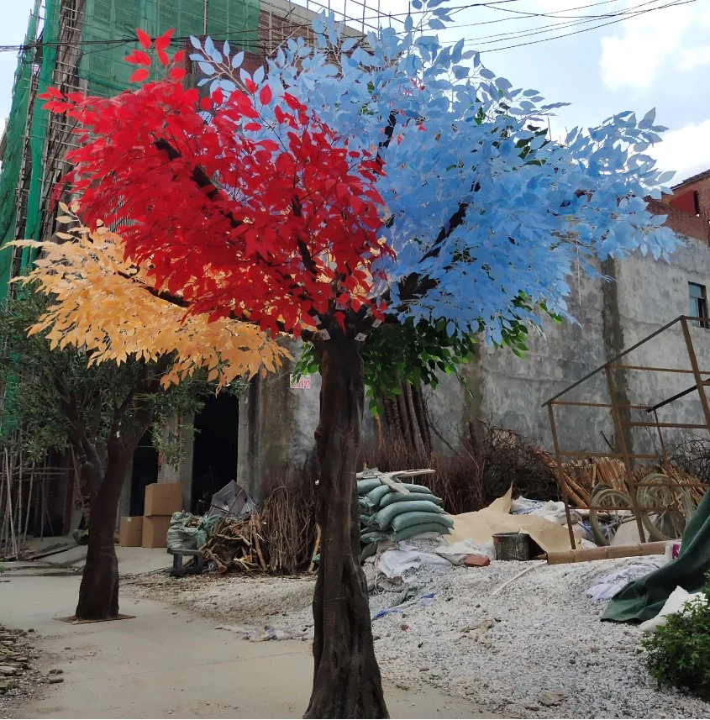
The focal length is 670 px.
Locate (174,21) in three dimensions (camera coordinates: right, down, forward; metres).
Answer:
(-4.77, -8.94, 17.72)

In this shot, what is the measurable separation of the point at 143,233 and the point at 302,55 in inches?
58.3

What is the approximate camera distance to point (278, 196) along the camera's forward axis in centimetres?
369

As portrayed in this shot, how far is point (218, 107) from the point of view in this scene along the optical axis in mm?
3928

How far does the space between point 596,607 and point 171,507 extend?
34.2 ft

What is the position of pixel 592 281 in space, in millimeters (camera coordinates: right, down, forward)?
(6603, -2170, 18641)

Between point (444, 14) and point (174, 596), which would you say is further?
point (174, 596)

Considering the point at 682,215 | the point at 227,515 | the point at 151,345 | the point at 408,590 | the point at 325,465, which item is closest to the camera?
the point at 325,465

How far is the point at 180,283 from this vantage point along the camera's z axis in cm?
390

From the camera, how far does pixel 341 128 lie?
379 centimetres

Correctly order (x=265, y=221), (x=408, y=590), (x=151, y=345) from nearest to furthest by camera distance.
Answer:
1. (x=265, y=221)
2. (x=151, y=345)
3. (x=408, y=590)

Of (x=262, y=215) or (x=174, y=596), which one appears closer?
(x=262, y=215)

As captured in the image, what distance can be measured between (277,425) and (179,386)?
4.73 m

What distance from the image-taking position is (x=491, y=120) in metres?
4.05

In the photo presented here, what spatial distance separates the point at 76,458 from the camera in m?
9.89

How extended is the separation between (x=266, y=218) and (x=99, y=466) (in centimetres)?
599

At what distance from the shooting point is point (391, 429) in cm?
1384

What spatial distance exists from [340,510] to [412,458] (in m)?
8.72

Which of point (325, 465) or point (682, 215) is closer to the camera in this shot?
point (325, 465)

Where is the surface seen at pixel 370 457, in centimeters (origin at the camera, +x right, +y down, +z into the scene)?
(30, 183, 1259)

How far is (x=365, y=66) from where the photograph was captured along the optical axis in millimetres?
4441

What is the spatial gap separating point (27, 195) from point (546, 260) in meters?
18.7

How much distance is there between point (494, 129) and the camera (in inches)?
149
